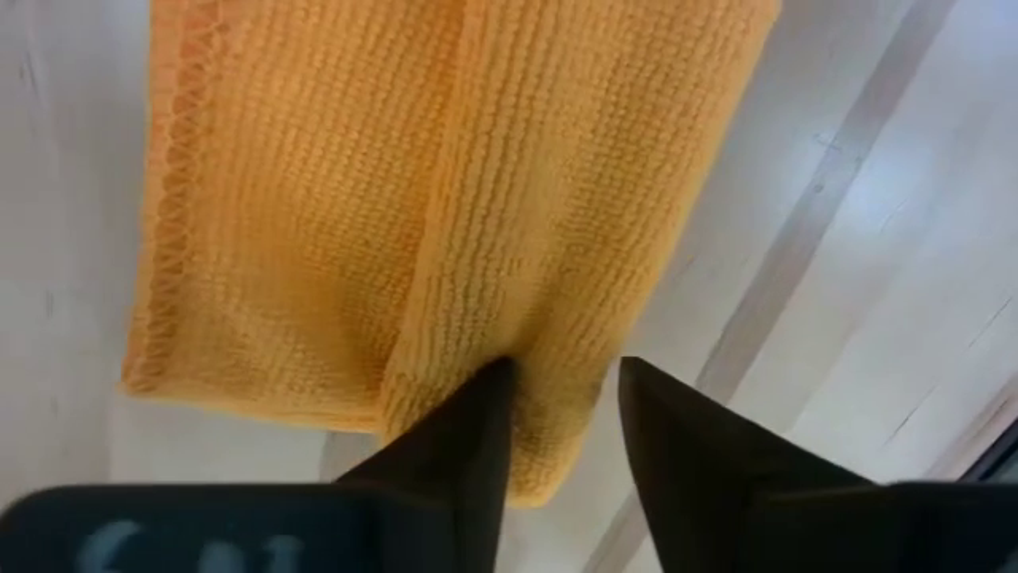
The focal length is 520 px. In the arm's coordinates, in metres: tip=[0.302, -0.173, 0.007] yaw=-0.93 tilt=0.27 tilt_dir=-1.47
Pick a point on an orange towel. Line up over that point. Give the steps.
Orange towel: at (446, 207)
Spot straight below the gripper: (561, 381)
Error right in the image ≈ -0.022 m
Error up in the image ≈ 0.040 m
Image right, in the arm's axes = (cos(yaw), sin(yaw)) = (cos(-0.93), sin(-0.93)) = (0.598, -0.802)
Image up, in the arm's axes = (-sin(yaw), cos(yaw)) = (0.802, 0.598)
Move = error right × image right + error up × image up = -0.022 × (0.598, -0.802) + 0.040 × (0.802, 0.598) = (0.019, 0.042) m
Target = tip + move = (0.302, -0.173) + (0.019, 0.042) = (0.321, -0.131) m
Distance to move = √(0.019² + 0.042²) = 0.046 m
Lined up to begin with (within 0.02 m)? 0.046 ≥ 0.02, so no
